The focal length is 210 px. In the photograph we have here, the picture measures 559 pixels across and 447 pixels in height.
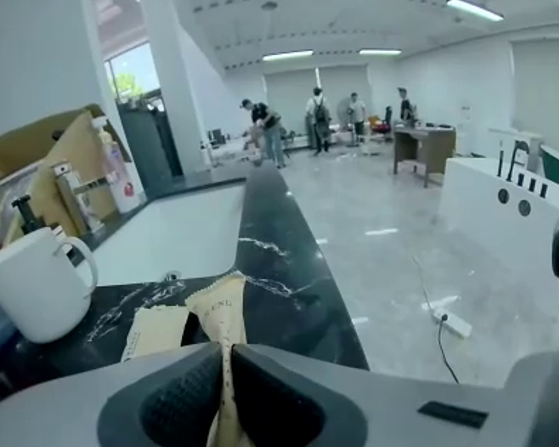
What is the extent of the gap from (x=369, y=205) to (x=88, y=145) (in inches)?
106.73

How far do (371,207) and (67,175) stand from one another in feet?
8.861

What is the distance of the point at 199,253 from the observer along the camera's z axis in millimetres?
247

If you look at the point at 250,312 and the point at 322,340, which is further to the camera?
the point at 250,312

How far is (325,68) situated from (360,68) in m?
0.981

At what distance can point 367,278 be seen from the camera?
4.923 feet

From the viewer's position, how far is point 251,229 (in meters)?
0.283

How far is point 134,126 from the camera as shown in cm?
106.1

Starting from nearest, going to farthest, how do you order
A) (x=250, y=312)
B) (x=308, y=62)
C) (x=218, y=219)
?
(x=250, y=312)
(x=218, y=219)
(x=308, y=62)

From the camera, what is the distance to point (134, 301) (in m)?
0.166

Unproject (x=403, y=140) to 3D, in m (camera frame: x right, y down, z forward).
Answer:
(2.052, -1.350, 3.334)

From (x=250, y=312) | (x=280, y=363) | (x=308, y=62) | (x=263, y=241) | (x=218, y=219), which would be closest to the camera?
(x=280, y=363)

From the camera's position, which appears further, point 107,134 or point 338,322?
point 107,134

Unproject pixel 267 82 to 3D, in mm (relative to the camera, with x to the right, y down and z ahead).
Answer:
(-158, -3590, 4983)

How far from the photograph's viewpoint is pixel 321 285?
0.175m

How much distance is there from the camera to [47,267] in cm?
10.8

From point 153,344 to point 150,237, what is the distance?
25.2cm

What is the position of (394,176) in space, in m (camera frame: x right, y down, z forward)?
(1.942, -0.781, 3.527)

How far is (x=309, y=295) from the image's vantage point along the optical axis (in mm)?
166

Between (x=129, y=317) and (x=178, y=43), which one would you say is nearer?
(x=129, y=317)

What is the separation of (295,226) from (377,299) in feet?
4.248

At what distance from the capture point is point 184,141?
5.341ft

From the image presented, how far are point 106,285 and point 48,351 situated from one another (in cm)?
11.1
